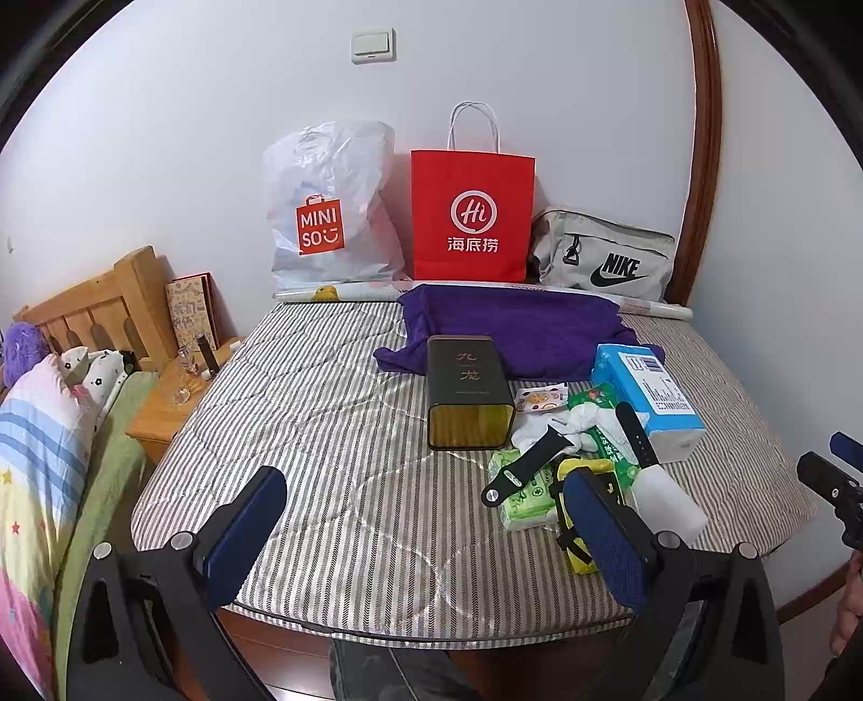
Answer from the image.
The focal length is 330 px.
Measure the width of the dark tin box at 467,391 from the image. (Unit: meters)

Probably around 0.079 meters.

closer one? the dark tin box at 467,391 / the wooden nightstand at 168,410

I'd say the dark tin box.

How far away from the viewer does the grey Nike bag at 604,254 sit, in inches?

Looks like 22.1 inches.

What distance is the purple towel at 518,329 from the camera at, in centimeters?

Maybe 50.5 centimeters.

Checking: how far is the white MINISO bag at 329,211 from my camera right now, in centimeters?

Estimated at 49.9 centimeters.

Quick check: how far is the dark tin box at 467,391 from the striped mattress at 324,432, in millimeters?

It's about 158 millimeters.

